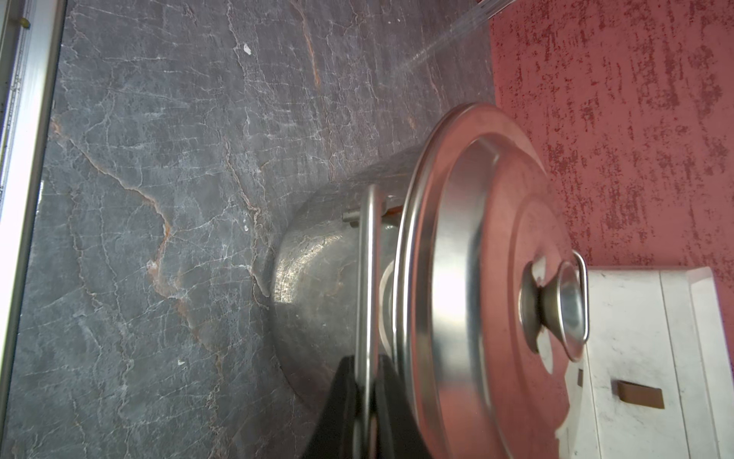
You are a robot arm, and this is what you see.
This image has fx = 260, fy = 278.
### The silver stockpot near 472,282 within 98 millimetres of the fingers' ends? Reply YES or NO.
YES

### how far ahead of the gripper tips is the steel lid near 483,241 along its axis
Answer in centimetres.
Only counting the approach direction, the steel lid near 483,241 is forward of the fingertip plane by 4.0 centimetres.

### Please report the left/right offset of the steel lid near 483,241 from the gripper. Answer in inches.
To line the gripper up with the steel lid near 483,241, it needs to move 2.1 inches to the right.

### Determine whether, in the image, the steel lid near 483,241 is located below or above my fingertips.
The steel lid near 483,241 appears above the fingertips in the image.

